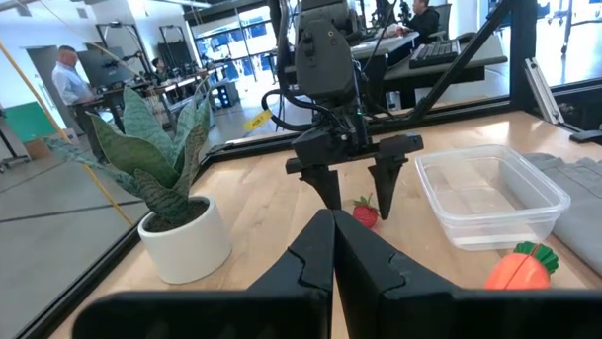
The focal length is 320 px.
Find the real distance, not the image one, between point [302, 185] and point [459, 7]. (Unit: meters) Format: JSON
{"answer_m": 4.15}

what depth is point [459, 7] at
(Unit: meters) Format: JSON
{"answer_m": 3.73}

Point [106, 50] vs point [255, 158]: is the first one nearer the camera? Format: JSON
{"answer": false}

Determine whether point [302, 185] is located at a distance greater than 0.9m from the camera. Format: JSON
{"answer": false}

